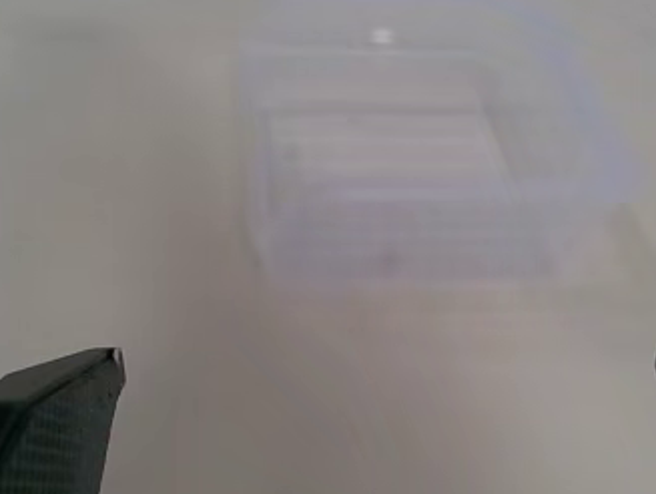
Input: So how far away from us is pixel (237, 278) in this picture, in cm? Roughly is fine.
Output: 23 cm
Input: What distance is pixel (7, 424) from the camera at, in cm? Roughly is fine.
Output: 7 cm
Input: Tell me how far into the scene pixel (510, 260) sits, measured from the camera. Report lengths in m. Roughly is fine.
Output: 0.25 m
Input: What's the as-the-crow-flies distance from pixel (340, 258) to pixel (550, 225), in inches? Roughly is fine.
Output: 3 in
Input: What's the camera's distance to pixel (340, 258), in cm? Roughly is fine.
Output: 24 cm
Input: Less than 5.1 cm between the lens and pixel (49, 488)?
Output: no
